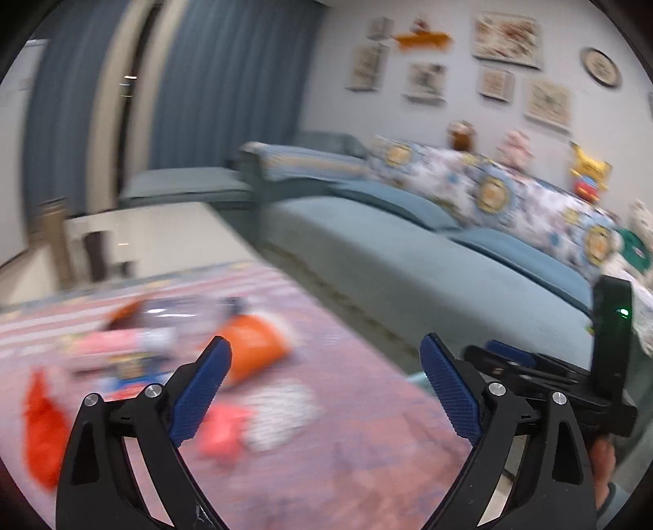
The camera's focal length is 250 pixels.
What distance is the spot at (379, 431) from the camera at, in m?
0.230 m.
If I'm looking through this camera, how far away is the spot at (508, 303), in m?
0.527 m.
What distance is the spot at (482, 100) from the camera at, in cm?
101.2 cm.
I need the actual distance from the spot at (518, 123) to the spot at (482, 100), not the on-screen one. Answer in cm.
26.8 cm.
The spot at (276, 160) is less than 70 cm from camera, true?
No.
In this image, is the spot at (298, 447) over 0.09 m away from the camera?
Yes.
